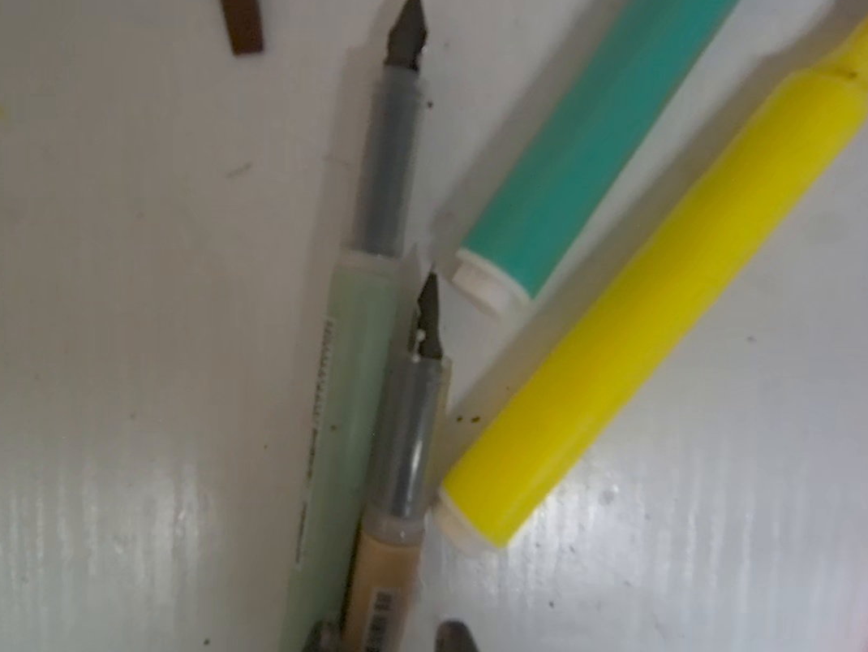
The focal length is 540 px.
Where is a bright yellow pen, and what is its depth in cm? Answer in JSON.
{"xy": [812, 114], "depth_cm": 8.7}
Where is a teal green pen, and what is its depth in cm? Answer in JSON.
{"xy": [558, 182], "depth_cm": 8.6}
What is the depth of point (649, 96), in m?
0.085
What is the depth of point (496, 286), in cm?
8.8
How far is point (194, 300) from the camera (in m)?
0.095
